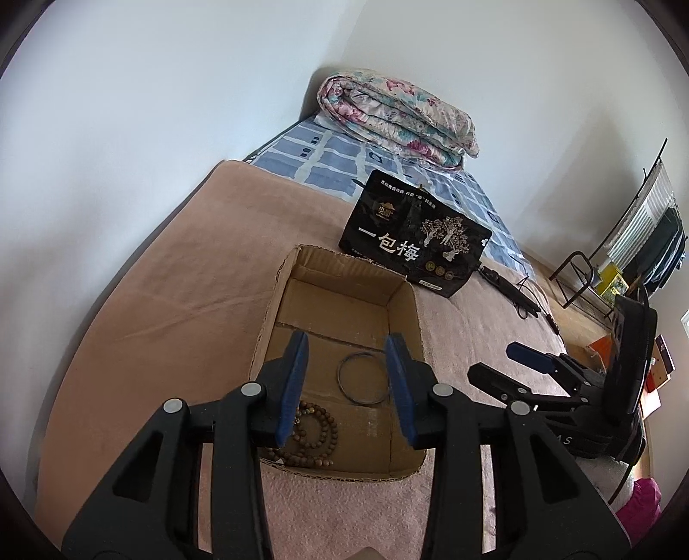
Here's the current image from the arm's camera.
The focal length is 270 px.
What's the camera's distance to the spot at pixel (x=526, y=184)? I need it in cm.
The spot at pixel (x=526, y=184) is at a depth of 148.7 centimetres.
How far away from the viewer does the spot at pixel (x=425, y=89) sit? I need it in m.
The camera is separated from the spot at pixel (x=425, y=89) by 1.219 metres.
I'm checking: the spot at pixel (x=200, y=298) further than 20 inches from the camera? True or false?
False
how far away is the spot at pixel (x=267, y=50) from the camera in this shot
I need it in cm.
The spot at pixel (x=267, y=50) appears at a camera distance of 40.5 centimetres.
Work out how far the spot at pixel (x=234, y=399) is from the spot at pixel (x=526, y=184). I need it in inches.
Going straight from the spot at pixel (x=234, y=399) to the spot at pixel (x=526, y=184) covers 80.2 inches.
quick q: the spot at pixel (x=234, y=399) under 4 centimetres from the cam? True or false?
False
